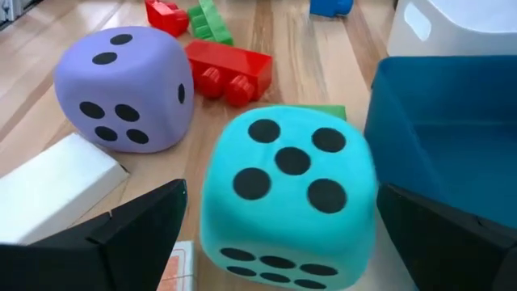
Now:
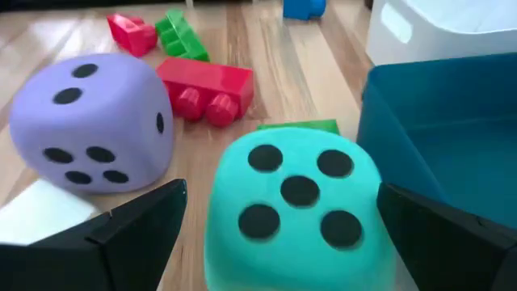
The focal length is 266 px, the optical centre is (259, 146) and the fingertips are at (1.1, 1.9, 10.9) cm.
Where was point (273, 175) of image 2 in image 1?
[269, 146]
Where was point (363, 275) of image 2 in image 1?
[343, 235]
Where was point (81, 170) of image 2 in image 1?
[110, 127]
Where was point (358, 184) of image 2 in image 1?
[348, 159]
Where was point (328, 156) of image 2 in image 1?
[323, 133]
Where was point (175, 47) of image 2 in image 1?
[203, 31]
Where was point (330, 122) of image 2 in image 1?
[338, 108]
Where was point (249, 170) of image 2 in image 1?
[248, 140]
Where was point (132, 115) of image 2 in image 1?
[157, 81]
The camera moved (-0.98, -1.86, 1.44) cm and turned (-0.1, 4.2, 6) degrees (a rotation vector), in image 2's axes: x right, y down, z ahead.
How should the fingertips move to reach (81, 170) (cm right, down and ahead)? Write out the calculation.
Match in image 1: (110, 127)
Lens distortion: small
Corrected for the turn = (110, 127) rotated by (0.1, -4.2, -6) degrees = (82, 143)
Disparity in y = 143 - 170 = -27 px
Pixels from centre = 143 - 146 = -3 px
Depth = (focal length * move down - pixels from centre * move ahead) / disparity = (266 * (-1.86) - (-3) * 1.44) / (-27) = (-494.76 - (-4.32)) / (-27) = -490.44 / (-27) = 18.2 cm
Right of the camera = (x - centre x) * depth / focal length = (81 - 259) * 18.2 / 266 = -12.2 cm
Down from the camera = (y - centre y) * depth / focal length = (170 - 146) * 18.2 / 266 = 1.6 cm
From the fingertips = (right, down, depth) - fingertips = (-12.2, 1.6, 18.2) - (1.1, 1.9, 10.9) = (-13.3, -0.3, 7.3) cm
Is that point where the fingertips would close? no
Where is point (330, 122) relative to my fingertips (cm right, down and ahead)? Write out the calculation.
Match in image 1: (338, 108)
Lens distortion: small
Corrected for the turn = (338, 108) rotated by (0.1, -4.2, -6) degrees = (313, 101)
Disparity in y = 101 - 122 = -21 px
Pixels from centre = 101 - 146 = -45 px
Depth = (focal length * move down - pixels from centre * move ahead) / disparity = (266 * (-1.86) - (-45) * 1.44) / (-21) = (-494.76 - (-64.8)) / (-21) = -429.96 / (-21) = 20.5 cm
Right of the camera = (x - centre x) * depth / focal length = (330 - 259) * 20.5 / 266 = 5.5 cm
Down from the camera = (y - centre y) * depth / focal length = (122 - 146) * 20.5 / 266 = -1.8 cm
From the fingertips = (right, down, depth) - fingertips = (5.5, -1.8, 20.5) - (1.1, 1.9, 10.9) = (4.4, -3.7, 9.6) cm
Is that point where the fingertips would close? no
